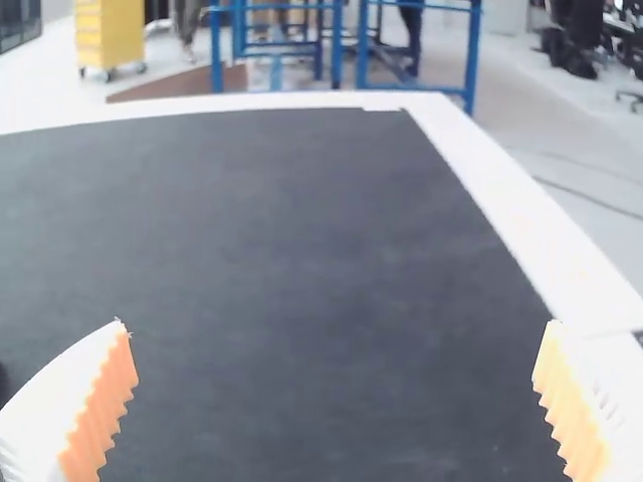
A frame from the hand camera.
How do pixel <326, 263> and pixel <550, 210> compare, which is closer to the camera? pixel <326, 263>
Could you check which is nearer to the camera, pixel <211, 168> or pixel <177, 329>? pixel <177, 329>
Is pixel <527, 246> at a shallower depth than pixel <142, 318>? (yes/no) no
How far does pixel <210, 400> lie from the point of view of this shot? 35.6 cm
I'm wondering how far pixel <211, 168> is from pixel <527, 246>. 41.0 cm
